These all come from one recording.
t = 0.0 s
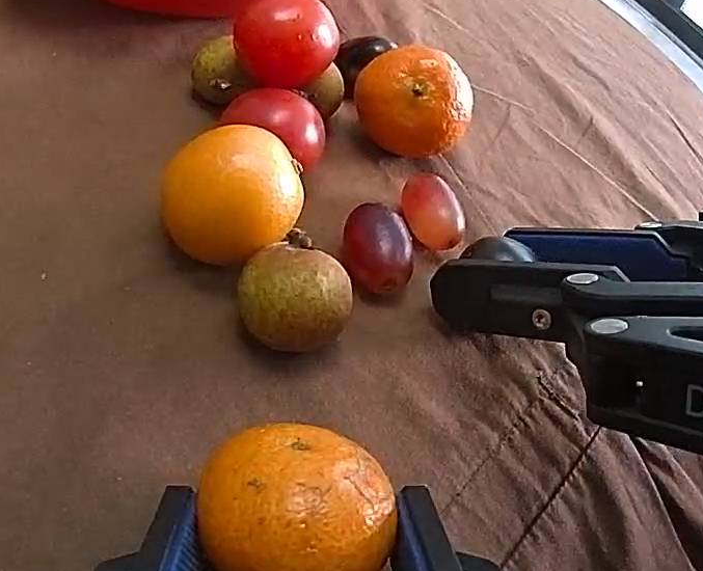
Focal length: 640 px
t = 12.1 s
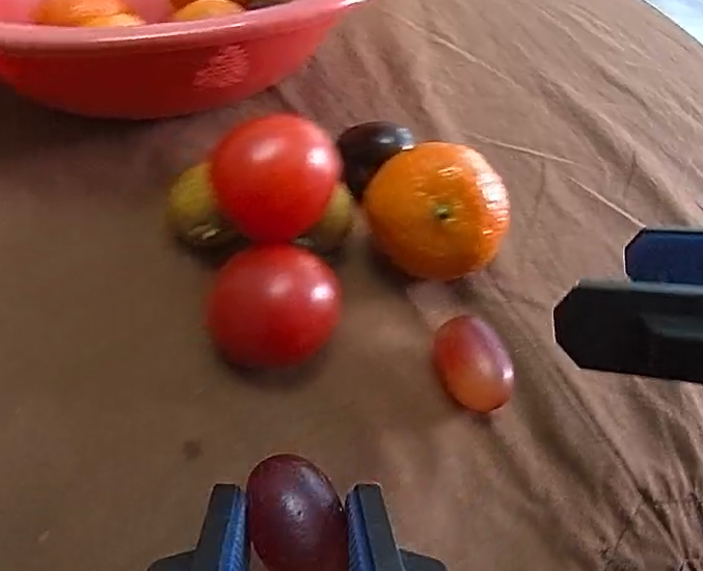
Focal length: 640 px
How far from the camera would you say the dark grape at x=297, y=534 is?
11.1 cm.
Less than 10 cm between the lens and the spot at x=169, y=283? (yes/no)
No.
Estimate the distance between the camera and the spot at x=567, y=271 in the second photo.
20.9 cm.
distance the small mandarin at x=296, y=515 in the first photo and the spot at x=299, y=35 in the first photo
14.3 cm.
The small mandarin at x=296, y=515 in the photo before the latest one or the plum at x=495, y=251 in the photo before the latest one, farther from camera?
The plum.
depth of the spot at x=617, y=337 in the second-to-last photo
10.3 cm.
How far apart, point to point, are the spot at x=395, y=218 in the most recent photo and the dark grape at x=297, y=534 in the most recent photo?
9.3 cm.
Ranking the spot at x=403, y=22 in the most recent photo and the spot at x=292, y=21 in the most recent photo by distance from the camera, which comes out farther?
The spot at x=403, y=22 in the most recent photo.
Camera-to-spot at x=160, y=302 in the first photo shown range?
16.0 cm.
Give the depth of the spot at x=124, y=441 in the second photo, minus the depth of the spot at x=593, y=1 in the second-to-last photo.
-30.6 cm.
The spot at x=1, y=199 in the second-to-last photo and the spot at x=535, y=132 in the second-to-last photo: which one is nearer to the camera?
The spot at x=1, y=199 in the second-to-last photo.
